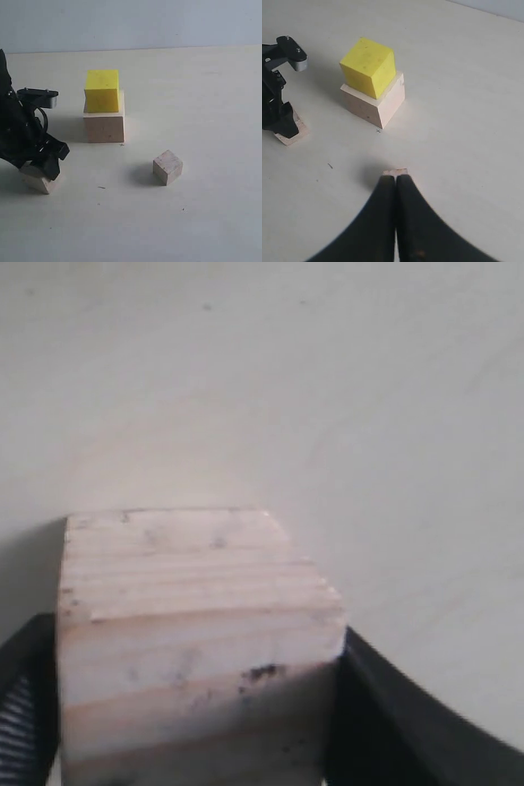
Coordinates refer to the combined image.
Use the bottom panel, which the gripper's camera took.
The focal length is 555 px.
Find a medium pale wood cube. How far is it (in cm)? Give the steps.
Position in the image: (196, 637)
Edge pixels: (57, 656), (339, 656)
Size in the image = 339 - 57 = 282 px
Actual size ≈ 4.8 cm
Distance = focal length * actual size / size in the image = 555 * 4.8 / 282 = 9.4 cm
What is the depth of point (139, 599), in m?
0.095
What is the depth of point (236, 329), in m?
0.125
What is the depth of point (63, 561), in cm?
10.8
